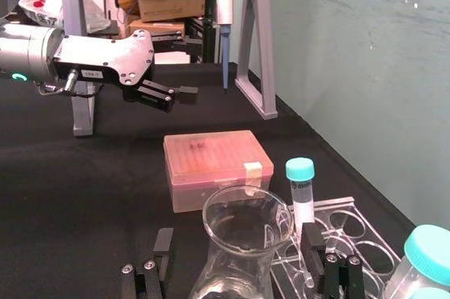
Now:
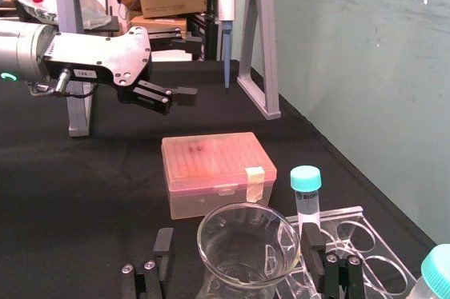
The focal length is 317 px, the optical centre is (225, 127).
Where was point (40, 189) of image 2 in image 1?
[47, 185]
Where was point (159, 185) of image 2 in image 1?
[161, 181]
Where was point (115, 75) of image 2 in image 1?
[121, 75]
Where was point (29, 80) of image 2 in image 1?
[38, 80]
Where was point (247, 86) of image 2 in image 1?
[244, 87]
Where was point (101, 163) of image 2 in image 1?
[105, 161]
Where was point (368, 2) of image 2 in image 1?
[362, 6]
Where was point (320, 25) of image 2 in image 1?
[316, 29]
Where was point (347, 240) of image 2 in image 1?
[340, 229]
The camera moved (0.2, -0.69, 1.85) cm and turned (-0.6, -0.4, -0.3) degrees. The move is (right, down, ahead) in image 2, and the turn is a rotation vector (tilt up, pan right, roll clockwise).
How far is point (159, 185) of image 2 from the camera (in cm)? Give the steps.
In image 1: (161, 181)
Lens distortion: small
Corrected for the turn = (161, 181) rotated by (0.6, 0.4, 0.3) degrees = (163, 177)
Shift in y = 177 − 185 = -8 px, too small to triangulate
Estimated depth ≈ 38.2 cm
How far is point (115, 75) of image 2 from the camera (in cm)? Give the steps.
In image 1: (121, 75)
Lens distortion: small
Corrected for the turn = (121, 75) rotated by (0.6, 0.4, 0.3) degrees = (124, 71)
Shift in x = 124 − 115 = 9 px, too small to triangulate
Estimated depth ≈ 29.3 cm
